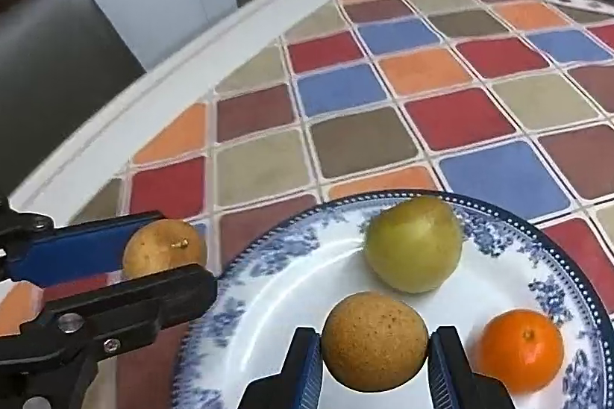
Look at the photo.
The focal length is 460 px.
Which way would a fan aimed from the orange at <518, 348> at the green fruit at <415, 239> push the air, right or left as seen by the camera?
left
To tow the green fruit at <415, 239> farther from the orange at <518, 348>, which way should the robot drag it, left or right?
left
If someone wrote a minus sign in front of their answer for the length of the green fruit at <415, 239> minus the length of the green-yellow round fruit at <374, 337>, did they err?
yes
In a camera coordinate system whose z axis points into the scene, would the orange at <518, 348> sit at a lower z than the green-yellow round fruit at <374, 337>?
no
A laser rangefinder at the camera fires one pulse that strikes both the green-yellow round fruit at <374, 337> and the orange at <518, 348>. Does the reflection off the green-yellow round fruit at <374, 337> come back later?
no
